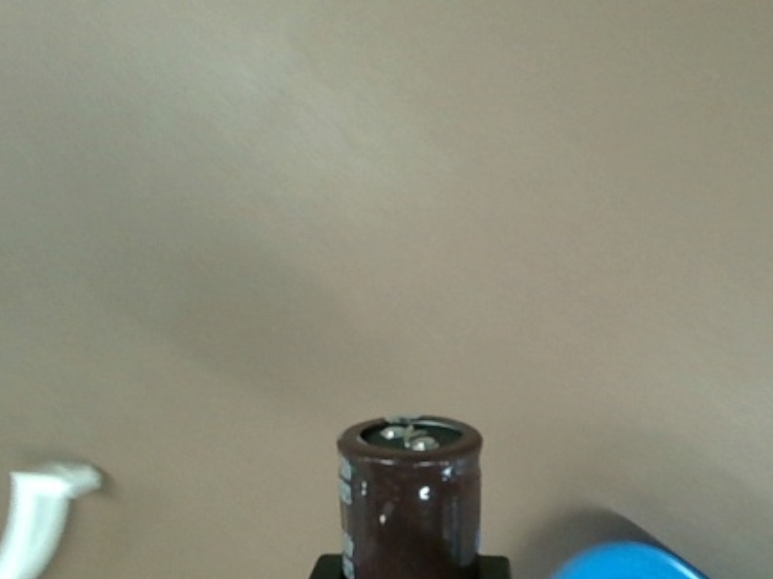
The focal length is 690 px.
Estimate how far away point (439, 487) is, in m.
0.131
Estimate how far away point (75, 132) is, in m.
0.333
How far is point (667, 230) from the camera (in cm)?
31.3
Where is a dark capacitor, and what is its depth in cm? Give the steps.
Location: (412, 574)
Edge pixels: (344, 575), (478, 575)
Apparent size = 478 − 344 = 134 px
Physical size ≈ 2.7 cm
Distance from the camera = focal length × physical size / apparent size = 690 × 2.7 / 134 = 13.9 cm
